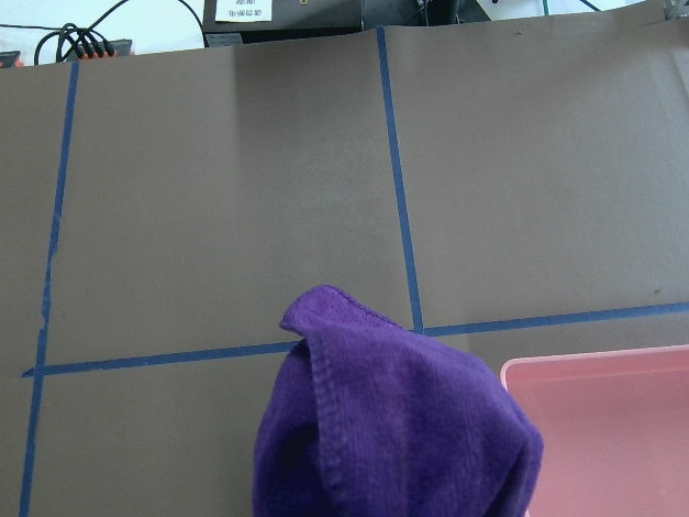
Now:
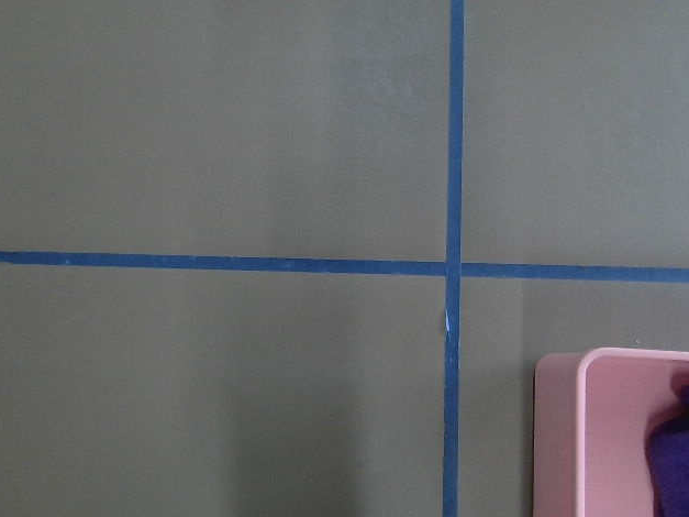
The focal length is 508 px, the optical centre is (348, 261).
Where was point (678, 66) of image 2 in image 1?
[540, 187]
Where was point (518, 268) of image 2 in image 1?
[462, 327]
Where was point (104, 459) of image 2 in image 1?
[185, 506]
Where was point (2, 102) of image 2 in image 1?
[91, 256]
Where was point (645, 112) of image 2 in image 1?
[525, 218]
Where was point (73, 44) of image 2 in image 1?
[140, 213]
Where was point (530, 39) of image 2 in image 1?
[445, 180]
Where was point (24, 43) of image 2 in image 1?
[105, 215]
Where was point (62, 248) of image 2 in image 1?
[141, 353]
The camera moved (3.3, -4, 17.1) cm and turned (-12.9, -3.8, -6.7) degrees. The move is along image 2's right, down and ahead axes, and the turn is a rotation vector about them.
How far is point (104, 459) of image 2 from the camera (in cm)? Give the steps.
Same point in image 1: (185, 506)
Lens distortion: small
With the camera's turn undone = (185, 506) rotated by (12.9, 3.8, 6.7) degrees = (213, 357)
Parallax in x = 213 − 104 = 109 px
Pixels from centre = 213 − 348 = -135 px
Depth = (focal length × move right − pixels from centre × move ahead) ÷ parallax = (508 × 3.3 − (-135) × 17.1) ÷ 109 = (1676.4 − (-2308.5)) ÷ 109 = 3984.9 ÷ 109 = 36.6 cm
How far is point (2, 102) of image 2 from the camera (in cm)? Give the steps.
Same point in image 1: (91, 256)
Lens distortion: small
With the camera's turn undone = (91, 256) rotated by (12.9, 3.8, 6.7) degrees = (133, 113)
Parallax in x = 133 − 2 = 131 px
Pixels from centre = 133 − 348 = -215 px
Depth = (focal length × move right − pixels from centre × move ahead) ÷ parallax = (508 × 3.3 − (-215) × 17.1) ÷ 131 = (1676.4 − (-3676.5)) ÷ 131 = 5352.9 ÷ 131 = 40.9 cm
